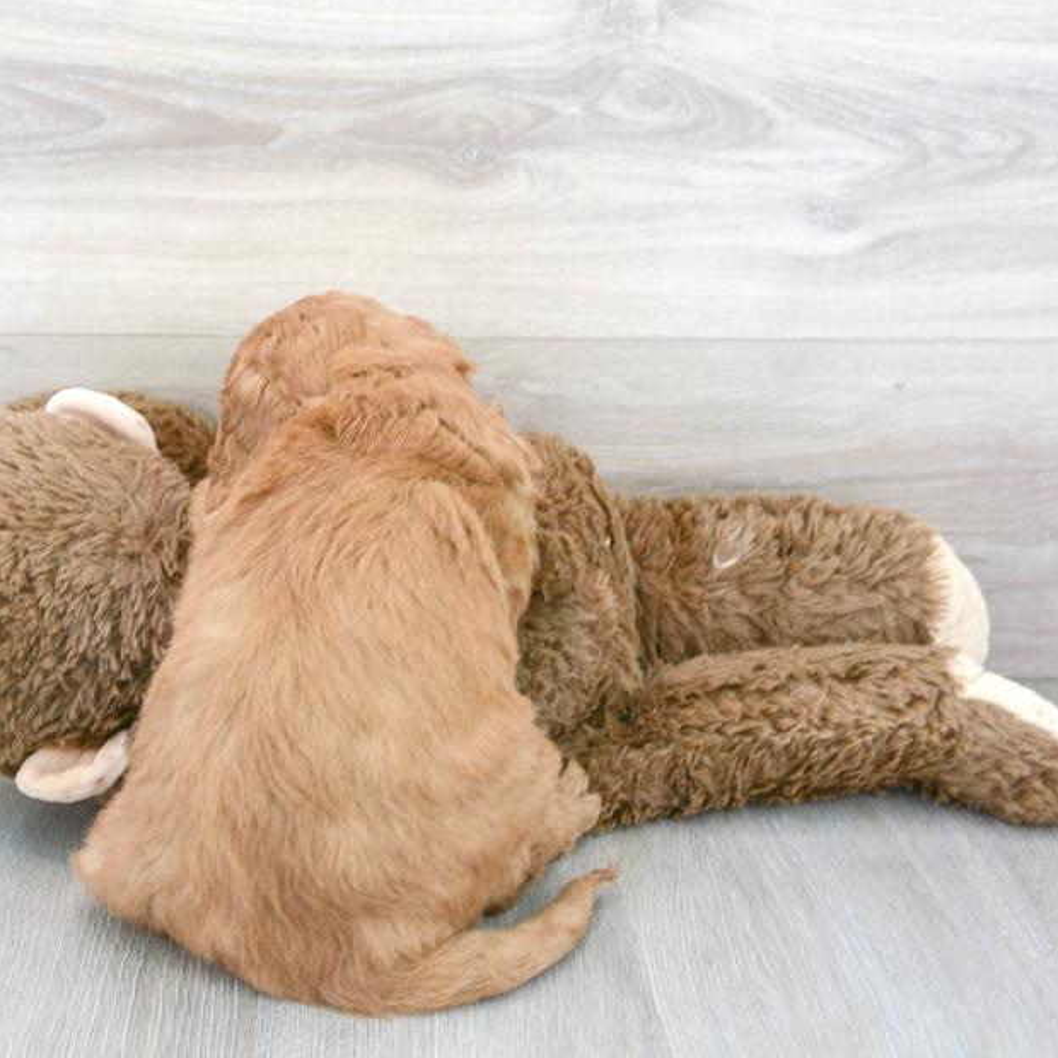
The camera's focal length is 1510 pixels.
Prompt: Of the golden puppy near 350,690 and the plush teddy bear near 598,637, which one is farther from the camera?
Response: plush teddy bear

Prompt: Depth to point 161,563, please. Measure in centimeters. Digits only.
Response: 57.4

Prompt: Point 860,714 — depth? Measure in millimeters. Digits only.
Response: 597

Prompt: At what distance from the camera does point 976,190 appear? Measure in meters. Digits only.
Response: 0.647

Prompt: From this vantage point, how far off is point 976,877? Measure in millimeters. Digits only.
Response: 575

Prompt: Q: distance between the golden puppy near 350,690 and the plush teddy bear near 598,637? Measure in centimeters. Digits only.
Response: 14.7

